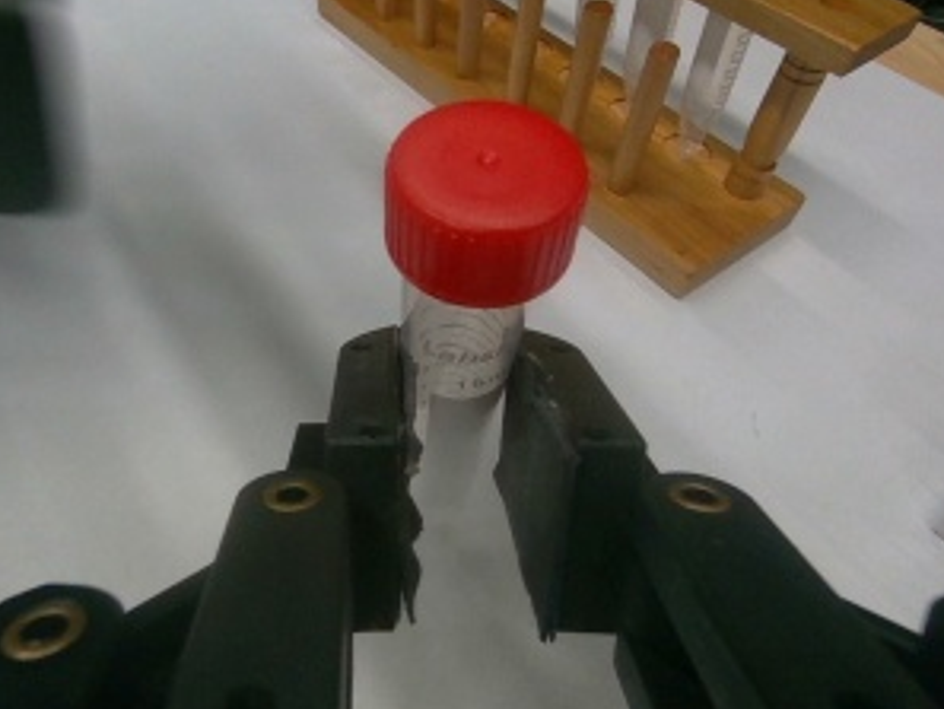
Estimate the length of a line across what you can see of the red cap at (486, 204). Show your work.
True size ≈ 1.8 cm
Endpoints: (486, 103), (486, 306)
Size in the image = 306 - 103 = 203 px
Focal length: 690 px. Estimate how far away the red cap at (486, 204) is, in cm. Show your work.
Depth = focal length * true size / size in the image = 690 * 1.8 / 203 = 6.1 cm
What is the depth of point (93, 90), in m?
0.32
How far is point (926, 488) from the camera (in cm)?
20.6
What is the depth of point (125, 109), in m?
0.31
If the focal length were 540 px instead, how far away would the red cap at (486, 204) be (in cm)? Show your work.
Depth = focal length * true size / size in the image = 540 * 1.8 / 203 = 4.8 cm
